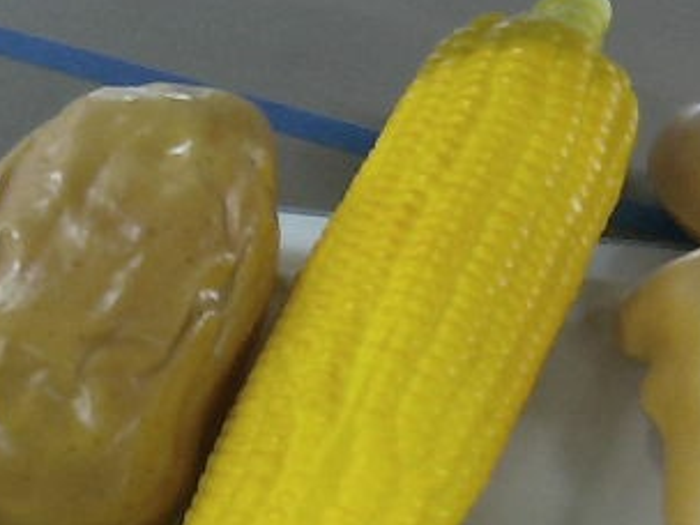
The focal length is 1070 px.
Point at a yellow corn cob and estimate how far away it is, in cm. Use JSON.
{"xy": [376, 413], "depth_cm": 18.0}
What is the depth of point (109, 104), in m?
0.19
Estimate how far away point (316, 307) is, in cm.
19.1
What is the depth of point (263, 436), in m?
0.18
